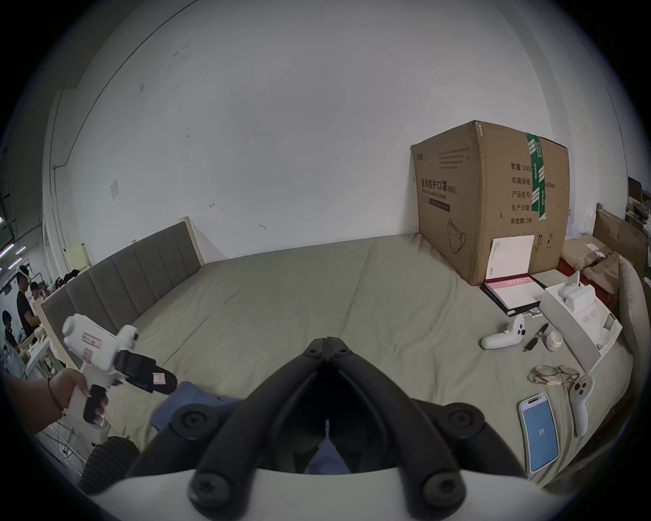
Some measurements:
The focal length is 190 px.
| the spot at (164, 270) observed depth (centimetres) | 90.5 |
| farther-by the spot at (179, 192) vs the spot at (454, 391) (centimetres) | 84.5 |
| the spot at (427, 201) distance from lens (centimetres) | 83.1 |
